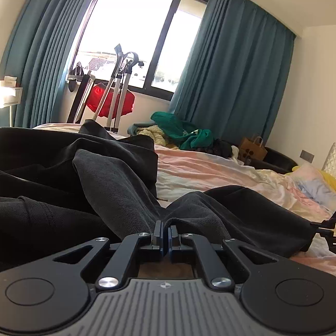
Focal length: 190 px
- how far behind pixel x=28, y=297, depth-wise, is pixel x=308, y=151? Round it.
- 1.6 m behind.
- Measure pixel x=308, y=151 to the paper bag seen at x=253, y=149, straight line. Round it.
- approx 0.6 m
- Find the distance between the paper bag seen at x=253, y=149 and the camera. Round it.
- About 1.9 m from the camera.
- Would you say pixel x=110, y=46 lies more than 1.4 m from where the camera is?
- yes
